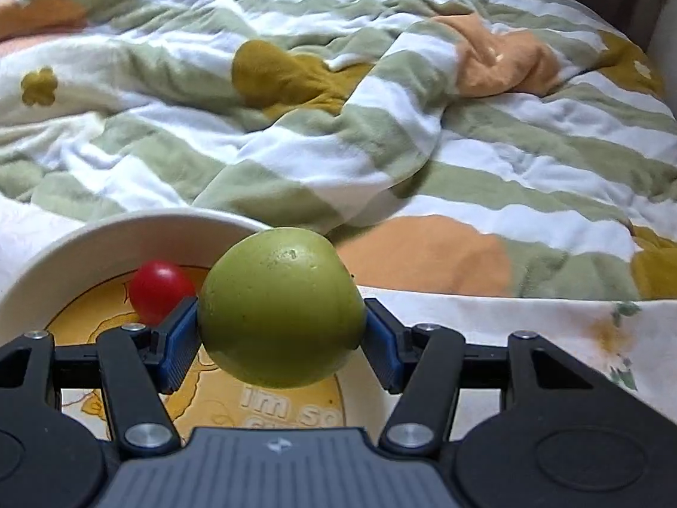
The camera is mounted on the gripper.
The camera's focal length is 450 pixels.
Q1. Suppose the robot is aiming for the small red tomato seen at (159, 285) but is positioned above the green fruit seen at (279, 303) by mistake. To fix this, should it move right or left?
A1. left

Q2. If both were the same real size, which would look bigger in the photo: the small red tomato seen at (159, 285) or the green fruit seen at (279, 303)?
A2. the green fruit

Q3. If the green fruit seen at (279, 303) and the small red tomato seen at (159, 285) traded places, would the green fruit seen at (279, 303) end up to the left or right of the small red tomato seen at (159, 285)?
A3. left

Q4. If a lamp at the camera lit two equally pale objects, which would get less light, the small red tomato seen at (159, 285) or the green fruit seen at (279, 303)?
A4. the small red tomato

